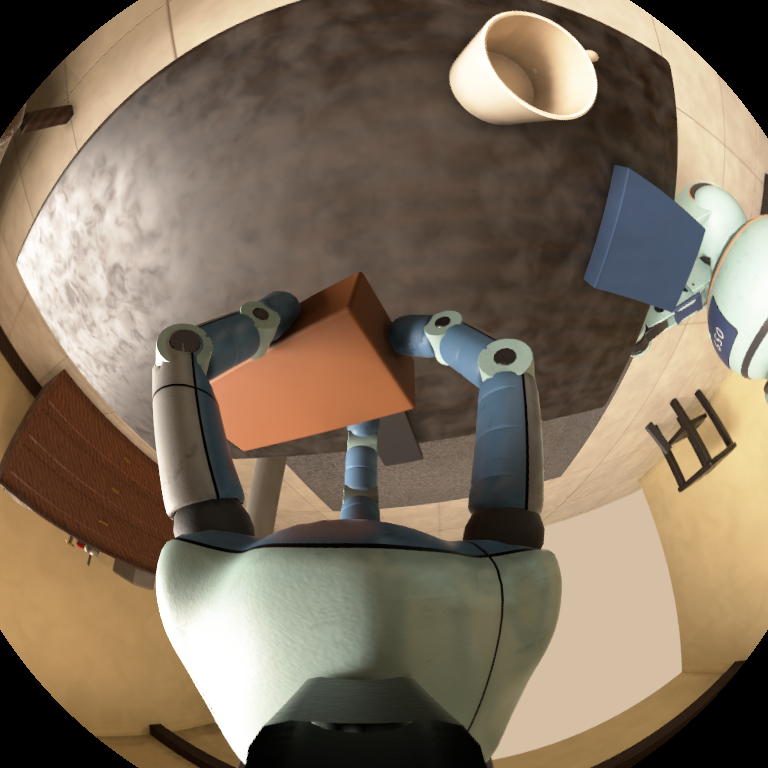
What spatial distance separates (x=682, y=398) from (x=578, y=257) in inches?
95.16

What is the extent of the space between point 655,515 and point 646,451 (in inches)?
57.34

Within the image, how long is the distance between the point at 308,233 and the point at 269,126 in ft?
0.402

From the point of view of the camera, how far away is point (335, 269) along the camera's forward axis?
0.272m

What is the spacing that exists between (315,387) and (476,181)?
24.5 centimetres

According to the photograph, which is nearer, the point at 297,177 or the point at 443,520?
the point at 297,177

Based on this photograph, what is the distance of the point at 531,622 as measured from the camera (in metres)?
0.029

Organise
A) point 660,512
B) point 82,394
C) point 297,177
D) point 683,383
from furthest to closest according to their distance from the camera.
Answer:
point 660,512
point 683,383
point 82,394
point 297,177

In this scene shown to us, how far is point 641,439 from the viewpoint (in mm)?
1635

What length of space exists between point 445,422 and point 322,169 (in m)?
0.412

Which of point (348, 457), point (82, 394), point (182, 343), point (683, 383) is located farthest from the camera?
point (683, 383)

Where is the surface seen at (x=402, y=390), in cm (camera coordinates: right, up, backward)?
(0.8, -0.3, -12.0)

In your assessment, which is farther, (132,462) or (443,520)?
(443,520)

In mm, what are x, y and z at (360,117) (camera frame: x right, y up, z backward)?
(-21, 235, -160)

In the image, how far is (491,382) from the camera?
73 mm

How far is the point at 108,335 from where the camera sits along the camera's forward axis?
0.966ft

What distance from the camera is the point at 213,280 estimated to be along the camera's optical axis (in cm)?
26.5

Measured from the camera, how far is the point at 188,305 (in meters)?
0.284

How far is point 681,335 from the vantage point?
2.802 feet

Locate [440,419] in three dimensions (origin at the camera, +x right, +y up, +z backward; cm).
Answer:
(9.6, -6.0, -45.9)

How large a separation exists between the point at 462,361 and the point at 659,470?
167.94 inches

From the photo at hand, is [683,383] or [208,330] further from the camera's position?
[683,383]

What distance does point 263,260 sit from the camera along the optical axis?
10.11 inches
